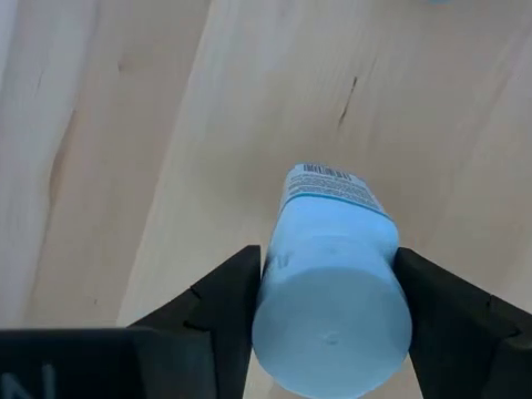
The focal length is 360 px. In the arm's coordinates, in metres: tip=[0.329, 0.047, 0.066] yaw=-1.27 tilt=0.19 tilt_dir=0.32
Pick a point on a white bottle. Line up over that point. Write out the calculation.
White bottle: at (333, 327)
Where the gripper would land: (331, 265)
Gap right in the image ≈ -0.002 m
Gap up in the image ≈ -0.007 m
Image right, in the arm's axes = (cos(yaw), sin(yaw)) = (cos(-1.27), sin(-1.27)) = (0.296, -0.955)
Image up, in the arm's axes = (-sin(yaw), cos(yaw)) = (0.955, 0.296)
Move = gap right × image right + gap up × image up = -0.002 × (0.296, -0.955) + (-0.007) × (0.955, 0.296) = (-0.007, 0.000) m
Target = tip + move = (0.329, 0.047) + (-0.007, 0.000) = (0.322, 0.047) m
Distance to move = √((-0.007)² + 0.000²) = 0.007 m
Lined up already (within 0.02 m)? 0.007 < 0.02, so yes
